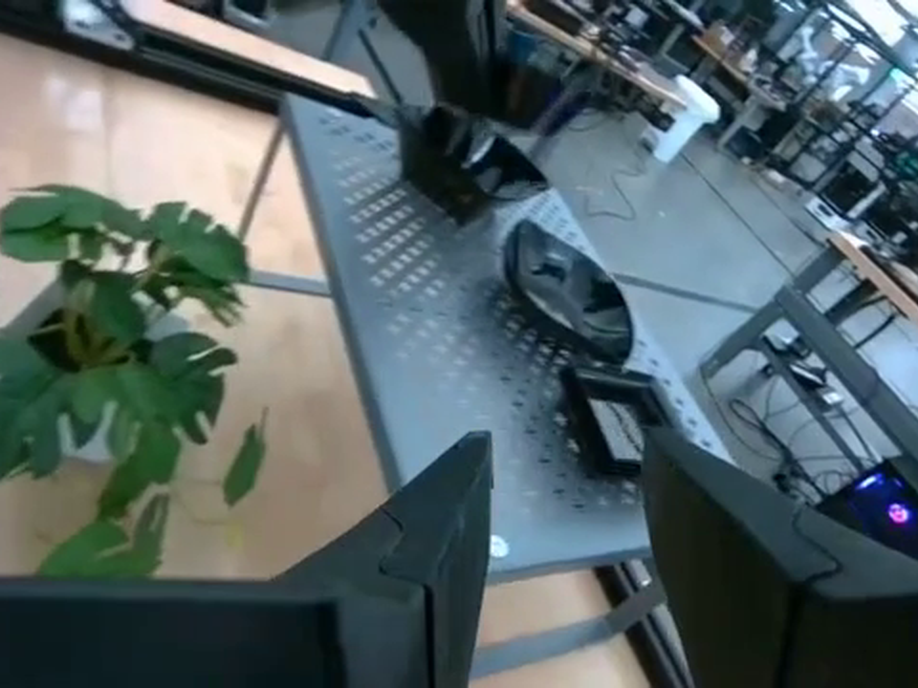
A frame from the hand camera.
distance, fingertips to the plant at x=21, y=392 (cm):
24
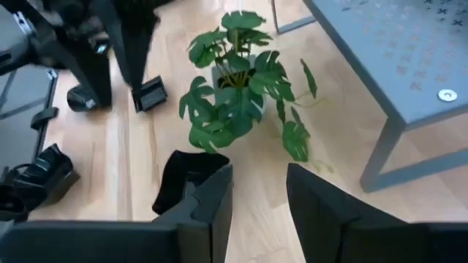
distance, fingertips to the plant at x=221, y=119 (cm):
18
